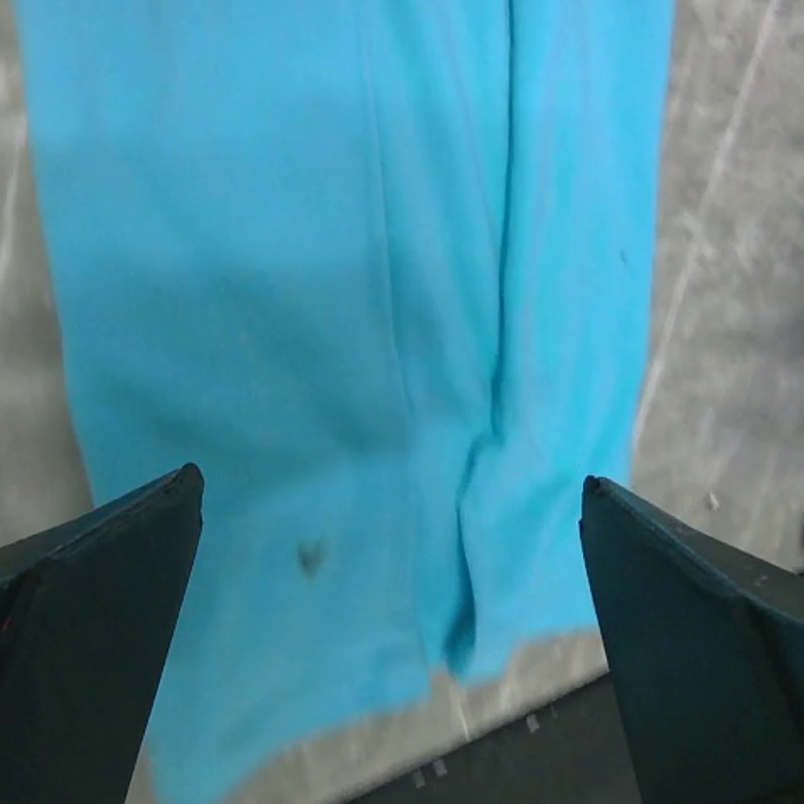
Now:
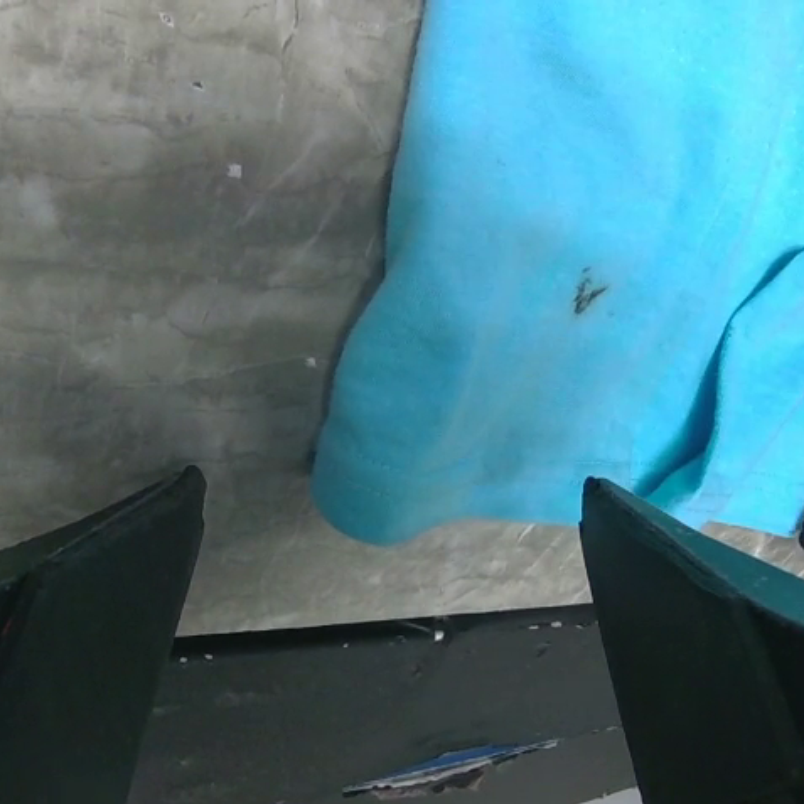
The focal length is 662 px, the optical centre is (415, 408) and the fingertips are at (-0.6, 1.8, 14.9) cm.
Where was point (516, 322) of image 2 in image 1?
[261, 606]
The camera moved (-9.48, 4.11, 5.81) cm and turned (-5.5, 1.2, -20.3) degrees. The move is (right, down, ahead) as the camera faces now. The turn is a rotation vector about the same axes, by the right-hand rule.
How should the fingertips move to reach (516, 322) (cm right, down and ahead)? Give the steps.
In image 1: (261, 606)
Lens distortion: small
Without the rotation = (261, 606) rotated by (5.5, -1.2, 20.3) degrees = (202, 474)
Disparity in x = 202 − 516 = -314 px
Pixels from centre = 202 − 415 = -213 px
Depth = (focal length × move right − pixels from centre × move ahead) / disparity = (662 × (-9.48) − (-213) × 5.81) / (-314) = (-6275.76 − (-1237.53)) / (-314) = -5038.23 / (-314) = 16.0 cm
Right of the camera = (x − centre x) × depth / focal length = (516 − 415) × 16.0 / 662 = 2.4 cm
Down from the camera = (y − centre y) × depth / focal length = (322 − 408) × 16.0 / 662 = -2.1 cm
From the fingertips = (right, down, depth) − fingertips = (2.4, -2.1, 16.0) − (-0.6, 1.8, 14.9) = (3.0, -3.9, 1.1) cm
Is that point where the fingertips would close? no
